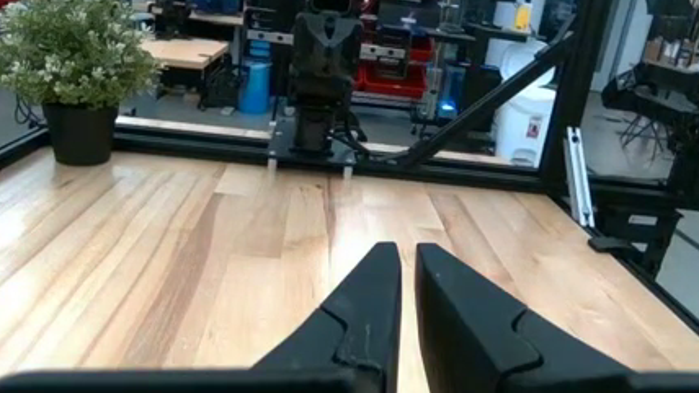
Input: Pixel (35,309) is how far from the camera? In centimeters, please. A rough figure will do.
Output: Estimated at 40 cm.
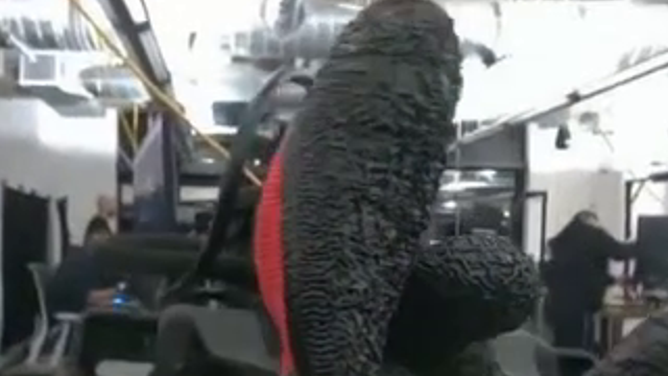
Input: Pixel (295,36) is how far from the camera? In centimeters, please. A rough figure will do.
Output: Estimated at 505 cm.
